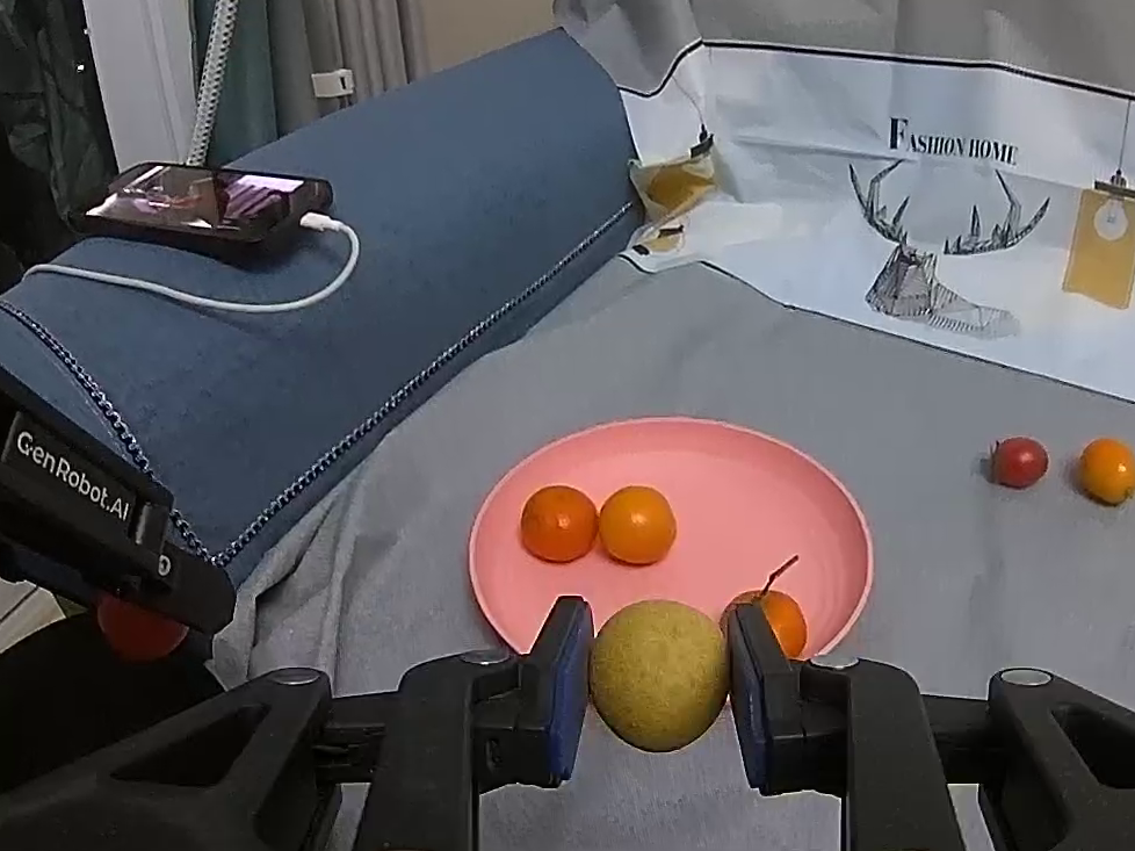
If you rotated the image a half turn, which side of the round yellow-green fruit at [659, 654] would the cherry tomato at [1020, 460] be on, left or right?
Left.
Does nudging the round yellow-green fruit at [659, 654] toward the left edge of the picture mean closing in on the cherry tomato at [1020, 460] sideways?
No.
